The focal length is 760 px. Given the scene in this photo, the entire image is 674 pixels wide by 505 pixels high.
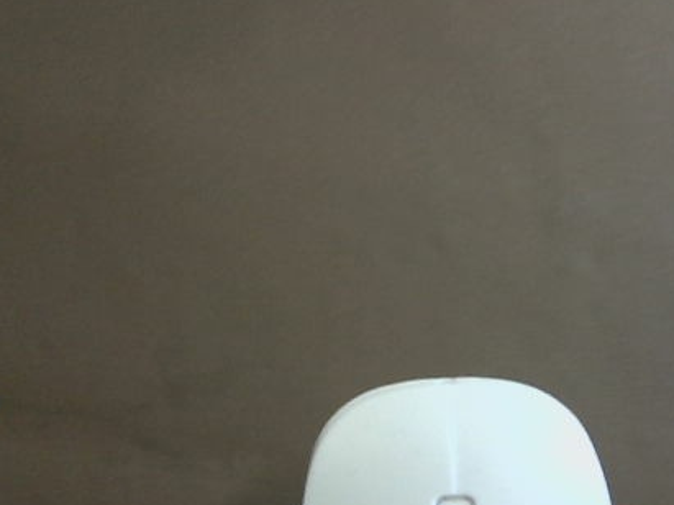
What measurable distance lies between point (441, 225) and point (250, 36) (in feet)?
0.219

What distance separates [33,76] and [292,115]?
0.065 meters

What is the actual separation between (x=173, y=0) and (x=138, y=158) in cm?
4.0

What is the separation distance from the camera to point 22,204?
197mm

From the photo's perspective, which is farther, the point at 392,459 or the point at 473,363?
the point at 473,363

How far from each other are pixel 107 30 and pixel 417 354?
0.111 meters

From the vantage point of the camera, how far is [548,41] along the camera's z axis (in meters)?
0.191

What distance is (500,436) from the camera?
12.0 centimetres

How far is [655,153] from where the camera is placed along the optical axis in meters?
0.187

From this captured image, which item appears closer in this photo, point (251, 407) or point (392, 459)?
point (392, 459)

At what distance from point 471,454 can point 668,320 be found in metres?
0.091

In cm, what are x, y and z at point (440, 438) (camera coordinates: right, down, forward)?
(1.7, 3.0, 12.1)

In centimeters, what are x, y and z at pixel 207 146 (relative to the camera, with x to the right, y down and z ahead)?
(-3.2, -2.6, 19.5)

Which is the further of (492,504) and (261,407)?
(261,407)

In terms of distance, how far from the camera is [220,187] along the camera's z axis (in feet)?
0.637

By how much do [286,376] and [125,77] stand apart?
84 millimetres

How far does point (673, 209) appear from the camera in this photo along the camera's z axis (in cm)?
18.6

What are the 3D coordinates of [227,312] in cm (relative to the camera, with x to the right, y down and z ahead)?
(-2.7, 1.5, 19.2)

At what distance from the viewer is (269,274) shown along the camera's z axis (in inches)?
7.56

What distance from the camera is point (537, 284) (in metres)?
0.187

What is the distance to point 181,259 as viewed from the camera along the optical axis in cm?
19.4
